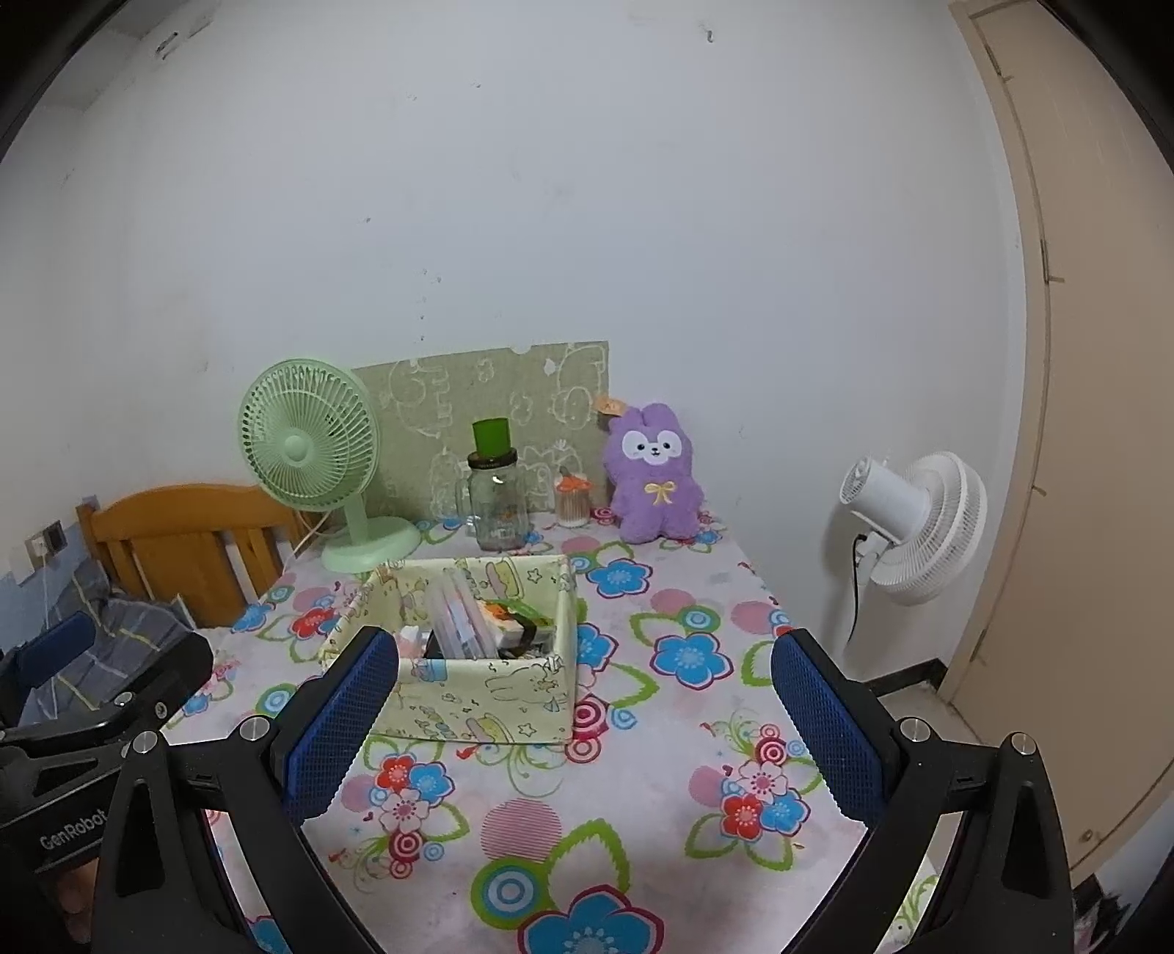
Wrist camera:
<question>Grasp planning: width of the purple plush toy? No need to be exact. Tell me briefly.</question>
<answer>Around 12 cm, I'd say.</answer>
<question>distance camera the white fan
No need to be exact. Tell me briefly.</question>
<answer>About 61 cm.</answer>
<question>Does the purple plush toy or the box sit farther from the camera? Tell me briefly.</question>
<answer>I think the purple plush toy.</answer>
